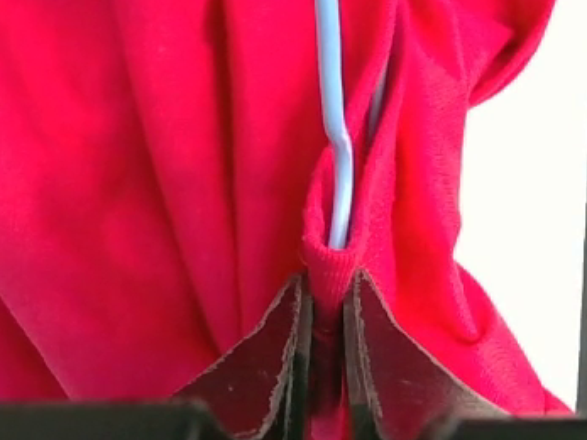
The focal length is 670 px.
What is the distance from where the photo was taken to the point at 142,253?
161 millimetres

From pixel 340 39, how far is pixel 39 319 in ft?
0.301

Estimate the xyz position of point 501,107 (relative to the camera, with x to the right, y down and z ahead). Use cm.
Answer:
(6.4, -3.4, 19.9)

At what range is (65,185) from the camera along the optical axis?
15.1cm

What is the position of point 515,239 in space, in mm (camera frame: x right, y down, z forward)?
(68, 6, 201)

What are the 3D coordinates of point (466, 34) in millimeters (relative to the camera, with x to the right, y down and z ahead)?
(48, -52, 182)

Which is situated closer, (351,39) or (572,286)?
(351,39)

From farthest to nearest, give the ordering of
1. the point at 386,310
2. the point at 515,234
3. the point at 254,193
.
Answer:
the point at 515,234, the point at 254,193, the point at 386,310

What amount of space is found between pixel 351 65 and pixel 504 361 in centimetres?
8.7

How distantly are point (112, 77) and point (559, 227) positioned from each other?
0.137m

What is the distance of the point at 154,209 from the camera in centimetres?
16.1

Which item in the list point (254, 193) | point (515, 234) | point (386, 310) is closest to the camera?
point (386, 310)

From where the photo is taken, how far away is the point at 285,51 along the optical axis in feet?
0.491

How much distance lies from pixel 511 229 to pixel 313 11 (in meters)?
0.094

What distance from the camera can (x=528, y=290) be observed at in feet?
0.662

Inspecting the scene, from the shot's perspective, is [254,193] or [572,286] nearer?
[254,193]

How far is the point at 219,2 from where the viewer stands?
15.2cm

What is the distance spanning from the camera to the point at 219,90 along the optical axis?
153mm

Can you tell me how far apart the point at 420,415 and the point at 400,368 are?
0.017 meters

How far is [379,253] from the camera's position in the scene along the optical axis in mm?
149

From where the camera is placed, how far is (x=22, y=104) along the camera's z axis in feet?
0.484

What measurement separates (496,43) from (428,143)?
0.044 metres

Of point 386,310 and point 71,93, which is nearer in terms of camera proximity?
point 386,310
